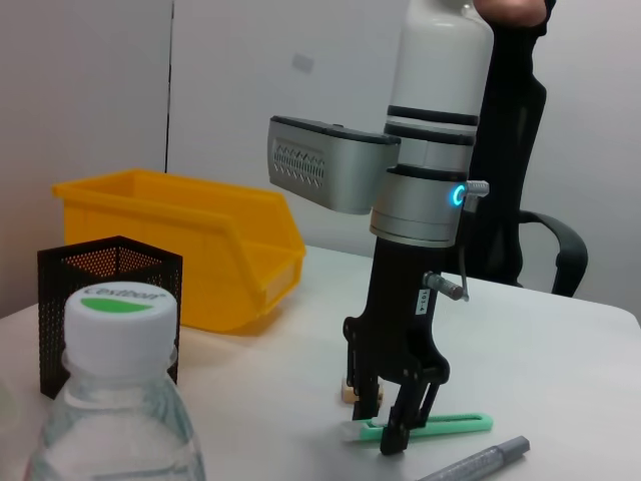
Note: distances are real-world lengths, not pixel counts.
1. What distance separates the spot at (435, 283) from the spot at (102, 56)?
about 54.5 centimeters
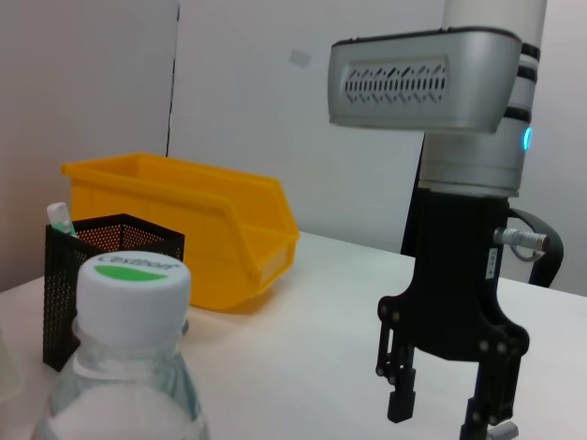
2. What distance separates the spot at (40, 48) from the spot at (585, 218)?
about 236.2 centimeters
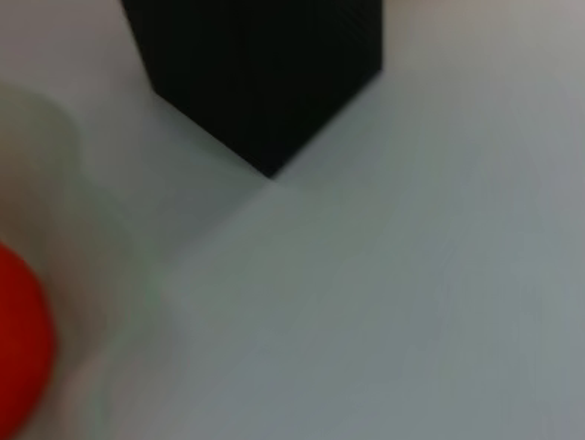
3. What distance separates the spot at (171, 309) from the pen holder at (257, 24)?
about 11.2 centimeters
